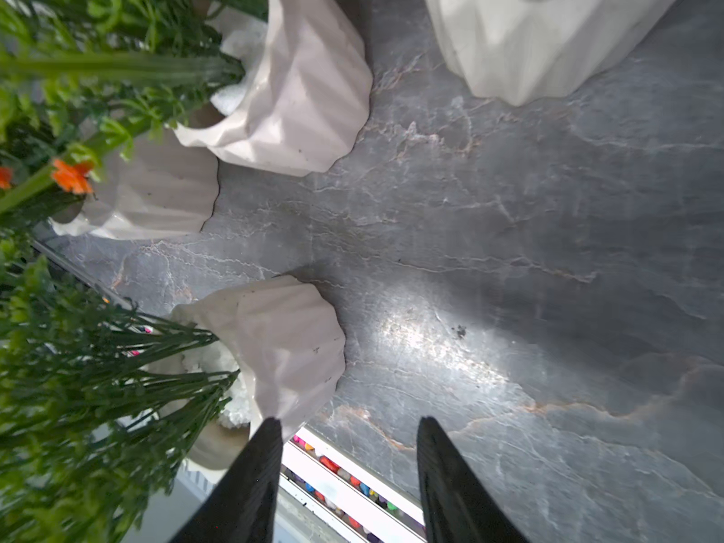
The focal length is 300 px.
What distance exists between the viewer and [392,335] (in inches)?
7.38

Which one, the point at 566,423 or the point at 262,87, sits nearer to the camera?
the point at 262,87

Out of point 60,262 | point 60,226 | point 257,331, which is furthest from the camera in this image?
point 60,262

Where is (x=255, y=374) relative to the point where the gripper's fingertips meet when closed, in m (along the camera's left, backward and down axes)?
(0.042, -0.034, -0.007)

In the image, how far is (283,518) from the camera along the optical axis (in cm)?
24.3

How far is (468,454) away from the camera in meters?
0.178

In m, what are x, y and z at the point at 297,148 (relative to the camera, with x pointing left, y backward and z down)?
(0.033, -0.149, -0.057)

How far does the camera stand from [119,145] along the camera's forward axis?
0.081m

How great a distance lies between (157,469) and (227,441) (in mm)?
68

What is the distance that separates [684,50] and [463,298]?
0.127 meters

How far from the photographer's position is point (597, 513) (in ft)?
0.513

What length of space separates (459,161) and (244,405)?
0.161 m

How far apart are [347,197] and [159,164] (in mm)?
124

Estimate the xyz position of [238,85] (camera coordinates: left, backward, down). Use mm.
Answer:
(56, -133, -78)

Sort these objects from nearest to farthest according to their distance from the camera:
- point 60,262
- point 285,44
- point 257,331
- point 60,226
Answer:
point 285,44
point 257,331
point 60,226
point 60,262

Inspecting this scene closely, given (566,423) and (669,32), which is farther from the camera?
(566,423)

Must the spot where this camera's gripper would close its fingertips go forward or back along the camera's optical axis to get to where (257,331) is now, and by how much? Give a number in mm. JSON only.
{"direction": "forward", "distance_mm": 47}

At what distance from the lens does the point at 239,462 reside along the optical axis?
74 millimetres

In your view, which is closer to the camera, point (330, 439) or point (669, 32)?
point (669, 32)

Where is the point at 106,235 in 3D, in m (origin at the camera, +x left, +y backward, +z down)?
(0.167, -0.189, -0.022)

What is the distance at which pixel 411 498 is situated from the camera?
0.197 m

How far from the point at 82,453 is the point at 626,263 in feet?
0.719

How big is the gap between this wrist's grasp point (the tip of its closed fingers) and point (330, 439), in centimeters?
13.5

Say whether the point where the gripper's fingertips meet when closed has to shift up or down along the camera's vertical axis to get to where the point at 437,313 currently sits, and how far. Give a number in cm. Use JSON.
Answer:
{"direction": "up", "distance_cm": 2.7}

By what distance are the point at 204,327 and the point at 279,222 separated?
0.091 metres

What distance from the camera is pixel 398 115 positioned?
17.1cm

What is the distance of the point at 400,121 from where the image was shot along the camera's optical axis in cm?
17.1
